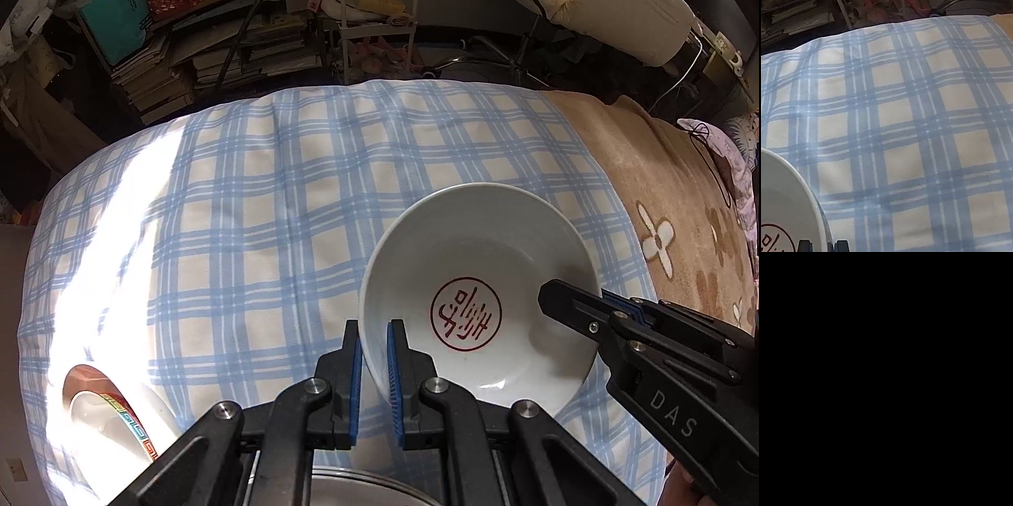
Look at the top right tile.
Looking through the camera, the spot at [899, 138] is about 9 inches away.
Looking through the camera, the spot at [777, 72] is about 12 inches away.
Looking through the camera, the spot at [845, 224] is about 7 inches away.
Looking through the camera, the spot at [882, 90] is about 10 inches away.
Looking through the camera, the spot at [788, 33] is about 36 inches away.
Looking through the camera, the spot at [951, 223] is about 7 inches away.
